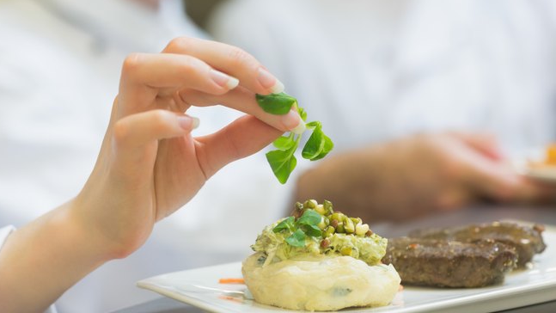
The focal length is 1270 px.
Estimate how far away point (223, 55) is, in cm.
68.1
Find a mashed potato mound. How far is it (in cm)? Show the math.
Position in the image: (320, 283)
Edge pixels: (246, 279), (399, 285)
Apparent span = sqrt((399 - 246)^2 + (285 - 279)^2) = 153 px
Physical span: about 7.9 cm
Distance = focal length * physical span / apparent span = 1270 * 7.9 / 153 = 65.6 cm
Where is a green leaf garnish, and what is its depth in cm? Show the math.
Position in the image: (291, 139)
Edge pixels: (277, 94), (296, 166)
Apparent span = sqrt((296 - 277)^2 + (166 - 94)^2) = 74 px
Physical span: about 4.1 cm
Distance = focal length * physical span / apparent span = 1270 * 4.1 / 74 = 70.4 cm
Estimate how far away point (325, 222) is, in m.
0.687
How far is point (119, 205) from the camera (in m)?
0.703
